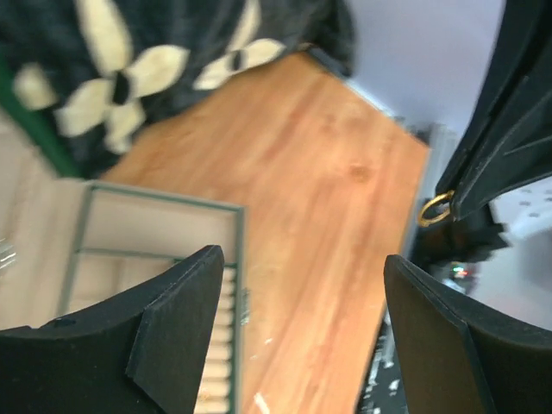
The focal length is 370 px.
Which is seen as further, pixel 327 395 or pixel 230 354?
pixel 327 395

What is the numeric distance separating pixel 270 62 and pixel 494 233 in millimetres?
443

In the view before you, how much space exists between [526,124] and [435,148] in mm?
611

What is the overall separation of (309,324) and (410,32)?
540 millimetres

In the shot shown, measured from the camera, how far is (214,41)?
43.6 cm

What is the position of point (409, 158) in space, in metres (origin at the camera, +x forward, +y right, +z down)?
(0.686, 0.252, -0.092)

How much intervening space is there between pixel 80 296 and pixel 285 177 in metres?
0.308

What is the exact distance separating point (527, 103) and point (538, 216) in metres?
0.358

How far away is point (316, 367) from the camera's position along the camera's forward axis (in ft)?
1.496

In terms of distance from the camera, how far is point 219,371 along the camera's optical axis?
0.362 metres

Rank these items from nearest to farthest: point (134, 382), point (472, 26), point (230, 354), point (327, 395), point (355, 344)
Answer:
point (134, 382)
point (230, 354)
point (327, 395)
point (355, 344)
point (472, 26)

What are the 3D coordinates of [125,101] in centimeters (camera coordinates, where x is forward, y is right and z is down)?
(37.4, -14.6, -10.3)

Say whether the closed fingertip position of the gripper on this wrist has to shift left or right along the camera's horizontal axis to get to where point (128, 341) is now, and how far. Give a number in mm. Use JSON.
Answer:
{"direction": "left", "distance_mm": 39}

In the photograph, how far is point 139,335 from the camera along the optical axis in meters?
0.077

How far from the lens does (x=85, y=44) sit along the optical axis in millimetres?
323

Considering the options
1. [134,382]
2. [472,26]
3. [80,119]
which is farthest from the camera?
[472,26]

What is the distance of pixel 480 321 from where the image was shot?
0.075 m

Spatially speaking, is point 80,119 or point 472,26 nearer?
point 80,119

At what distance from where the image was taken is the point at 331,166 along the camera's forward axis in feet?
1.971

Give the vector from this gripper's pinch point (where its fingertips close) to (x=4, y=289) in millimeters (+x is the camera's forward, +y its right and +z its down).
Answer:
(139, -211, 41)

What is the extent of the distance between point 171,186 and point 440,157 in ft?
1.735

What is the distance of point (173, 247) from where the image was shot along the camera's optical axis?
0.405 metres

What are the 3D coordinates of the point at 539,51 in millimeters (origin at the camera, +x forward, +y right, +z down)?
(157, 118, -70)

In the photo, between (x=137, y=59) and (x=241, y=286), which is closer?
(x=137, y=59)

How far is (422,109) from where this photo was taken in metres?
0.769

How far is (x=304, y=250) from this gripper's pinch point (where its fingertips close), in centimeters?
37.2

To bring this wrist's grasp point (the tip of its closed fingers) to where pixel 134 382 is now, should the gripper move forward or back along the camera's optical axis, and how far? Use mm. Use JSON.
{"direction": "back", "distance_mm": 74}
